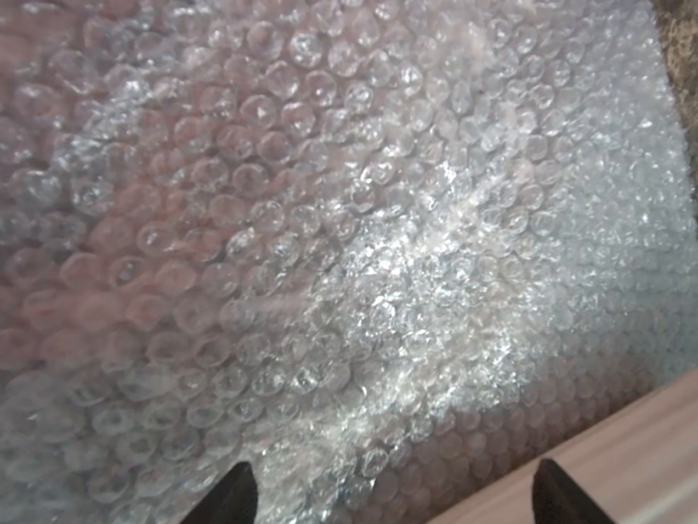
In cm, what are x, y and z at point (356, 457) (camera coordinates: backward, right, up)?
(-12.6, 0.3, -6.3)

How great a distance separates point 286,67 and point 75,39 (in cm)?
5.1

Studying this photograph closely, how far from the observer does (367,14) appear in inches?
4.77

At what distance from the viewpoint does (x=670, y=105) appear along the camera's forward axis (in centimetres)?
16.1

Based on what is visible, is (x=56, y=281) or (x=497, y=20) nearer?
(x=56, y=281)

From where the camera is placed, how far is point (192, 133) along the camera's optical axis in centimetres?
11.0

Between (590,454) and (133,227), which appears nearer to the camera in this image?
(133,227)

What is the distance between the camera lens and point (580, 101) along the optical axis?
14.6 centimetres

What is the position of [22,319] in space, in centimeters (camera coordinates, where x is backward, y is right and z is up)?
(-10.2, -8.0, -1.4)

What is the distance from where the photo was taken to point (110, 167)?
0.346 ft

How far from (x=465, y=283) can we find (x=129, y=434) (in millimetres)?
114

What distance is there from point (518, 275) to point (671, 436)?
83mm

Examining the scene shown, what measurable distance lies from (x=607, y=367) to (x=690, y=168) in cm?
10.5

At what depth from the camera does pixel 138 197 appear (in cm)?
10.7

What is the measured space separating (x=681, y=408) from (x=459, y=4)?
173 millimetres

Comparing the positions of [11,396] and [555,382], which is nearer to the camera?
[11,396]

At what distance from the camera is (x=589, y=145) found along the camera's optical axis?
0.485 feet

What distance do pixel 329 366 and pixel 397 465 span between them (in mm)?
44

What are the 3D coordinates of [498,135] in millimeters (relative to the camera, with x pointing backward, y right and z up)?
(-136, 57, 45)

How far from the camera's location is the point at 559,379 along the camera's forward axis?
14.9cm

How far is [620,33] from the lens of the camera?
15.1 cm
